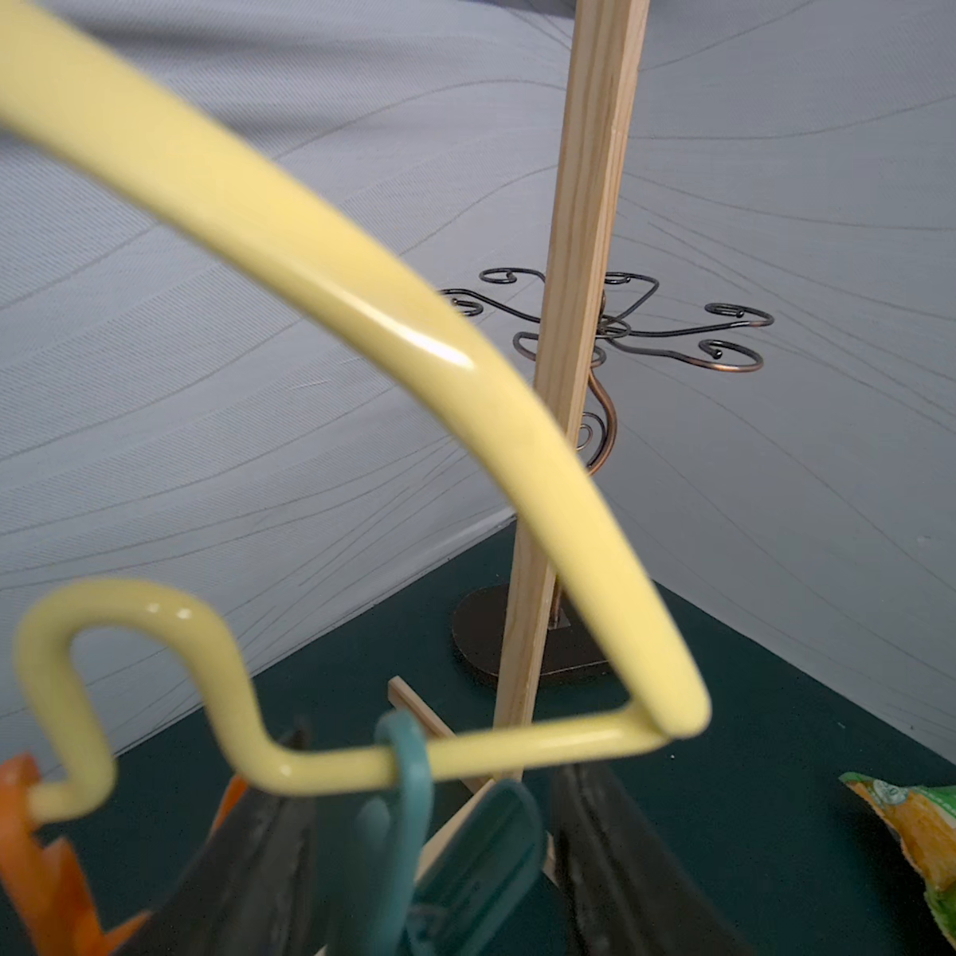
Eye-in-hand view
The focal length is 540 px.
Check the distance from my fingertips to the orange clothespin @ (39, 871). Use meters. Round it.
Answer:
Roughly 0.06 m.
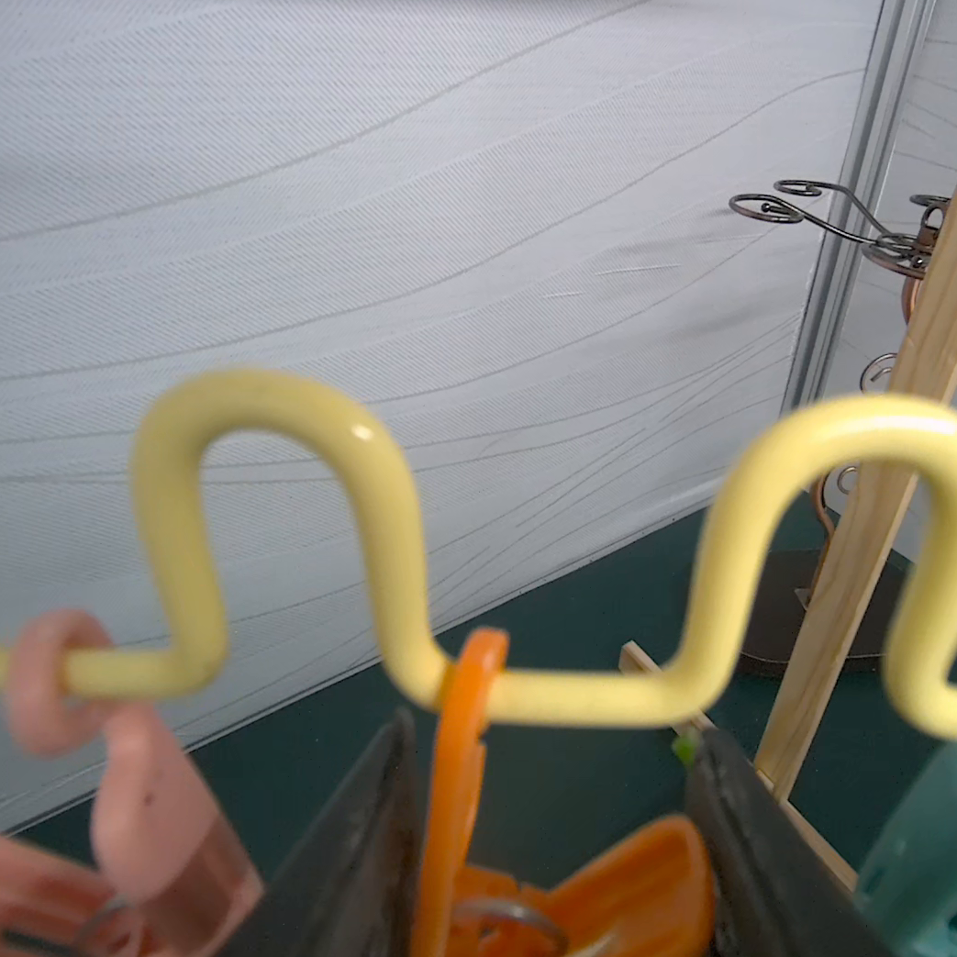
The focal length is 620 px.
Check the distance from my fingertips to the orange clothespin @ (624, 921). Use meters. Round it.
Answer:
Roughly 0.02 m.
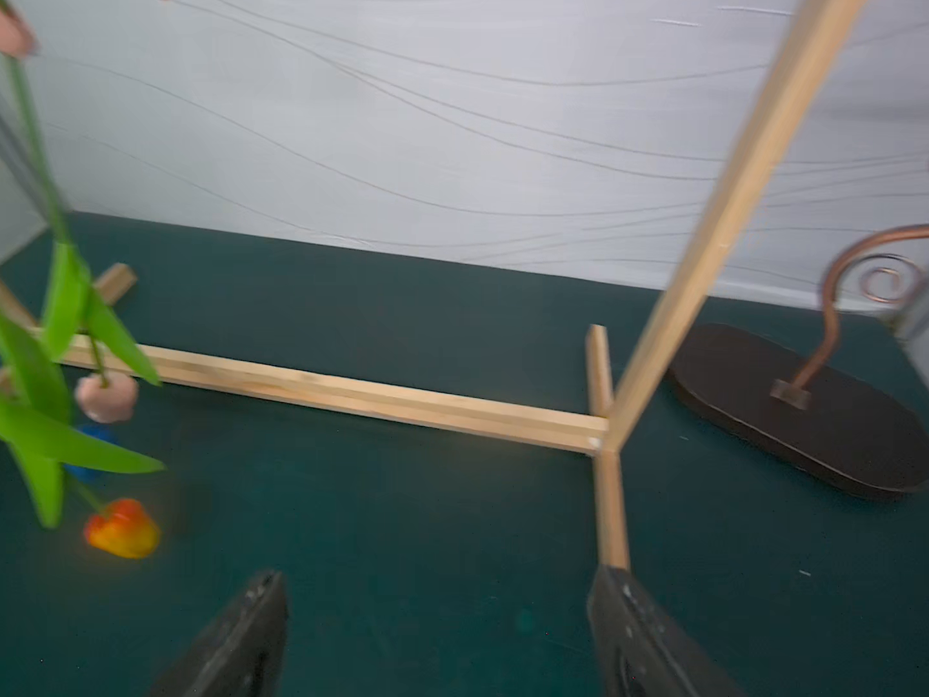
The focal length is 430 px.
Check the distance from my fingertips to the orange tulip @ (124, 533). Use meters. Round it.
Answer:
Roughly 0.34 m.
